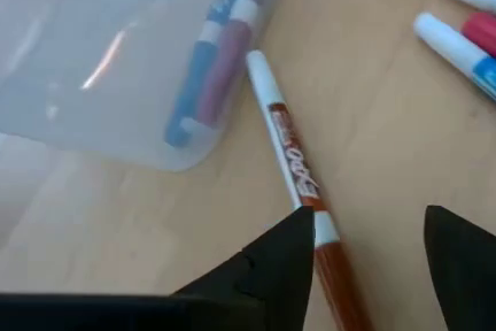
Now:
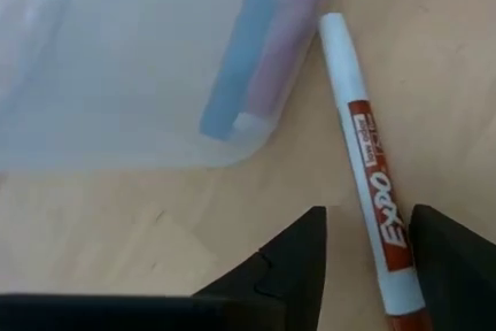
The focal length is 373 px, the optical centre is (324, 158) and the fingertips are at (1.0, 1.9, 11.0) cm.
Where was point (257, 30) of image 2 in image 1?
[202, 67]
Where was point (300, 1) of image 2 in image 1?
[232, 47]
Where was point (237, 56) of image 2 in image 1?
[188, 87]
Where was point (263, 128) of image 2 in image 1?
[211, 136]
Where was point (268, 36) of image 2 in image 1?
[210, 71]
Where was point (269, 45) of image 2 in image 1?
[211, 77]
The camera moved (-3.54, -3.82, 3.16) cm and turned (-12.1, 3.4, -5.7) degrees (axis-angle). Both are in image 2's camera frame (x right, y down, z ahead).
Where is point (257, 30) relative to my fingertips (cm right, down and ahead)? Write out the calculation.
In image 1: (202, 67)
Lens distortion: small
Without the rotation = (202, 67) rotated by (12.1, -3.4, 5.7) degrees = (180, -40)
Disparity in x = 180 - 257 = -77 px
Pixels from centre = 180 - 324 = -144 px
Depth = (focal length * move right - pixels from centre * move ahead) / disparity = (373 * (-3.54) - (-144) * 3.16) / (-77) = (-1320.42 - (-455.04)) / (-77) = -865.38 / (-77) = 11.2 cm
Right of the camera = (x - centre x) * depth / focal length = (257 - 324) * 11.2 / 373 = -2.0 cm
Down from the camera = (y - centre y) * depth / focal length = (30 - 158) * 11.2 / 373 = -3.8 cm
From the fingertips = (right, down, depth) - fingertips = (-2.0, -3.8, 11.2) - (1.0, 1.9, 11.0) = (-3.0, -5.7, 0.2) cm
If I closed now, would that point be between the fingertips? no
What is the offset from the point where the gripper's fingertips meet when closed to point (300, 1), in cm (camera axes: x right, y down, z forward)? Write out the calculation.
In image 1: (232, 47)
Lens distortion: small
Without the rotation = (232, 47) rotated by (12.1, -3.4, 5.7) degrees = (215, -60)
Disparity in x = 215 - 300 = -85 px
Pixels from centre = 215 - 324 = -109 px
Depth = (focal length * move right - pixels from centre * move ahead) / disparity = (373 * (-3.54) - (-109) * 3.16) / (-85) = (-1320.42 - (-344.44)) / (-85) = -975.98 / (-85) = 11.5 cm
Right of the camera = (x - centre x) * depth / focal length = (300 - 324) * 11.5 / 373 = -0.7 cm
Down from the camera = (y - centre y) * depth / focal length = (1 - 158) * 11.5 / 373 = -4.8 cm
From the fingertips = (right, down, depth) - fingertips = (-0.7, -4.8, 11.5) - (1.0, 1.9, 11.0) = (-1.7, -6.7, 0.5) cm
If I closed now, would that point be between the fingertips? no
